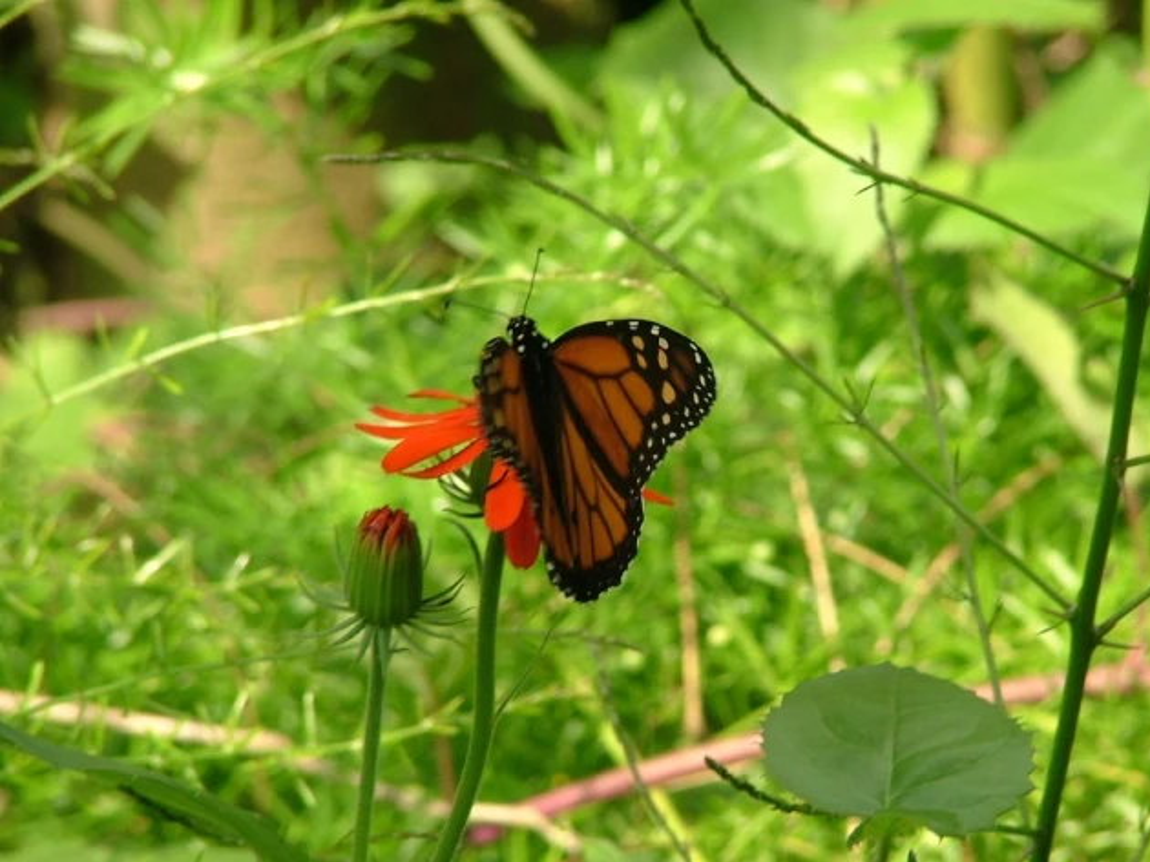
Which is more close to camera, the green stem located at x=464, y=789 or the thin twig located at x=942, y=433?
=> green stem
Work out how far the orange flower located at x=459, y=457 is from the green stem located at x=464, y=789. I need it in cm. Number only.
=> 7.8
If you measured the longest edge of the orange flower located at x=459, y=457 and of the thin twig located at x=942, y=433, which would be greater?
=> thin twig
